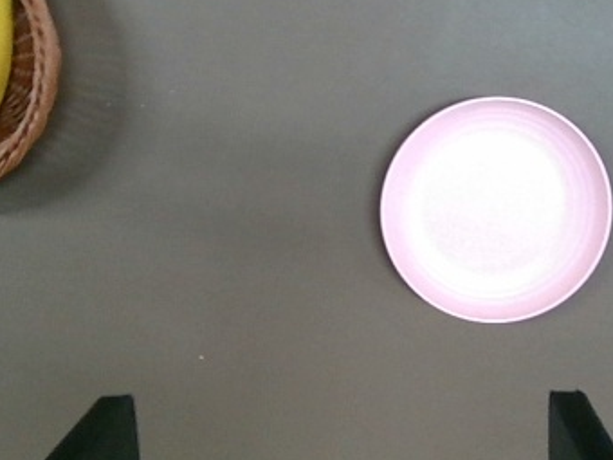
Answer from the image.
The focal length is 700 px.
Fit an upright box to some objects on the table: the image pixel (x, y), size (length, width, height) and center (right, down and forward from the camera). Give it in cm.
pink plate: [494, 210]; [19.3, 19.1, 1.9]; [16.3, -1.7, 59.6] cm

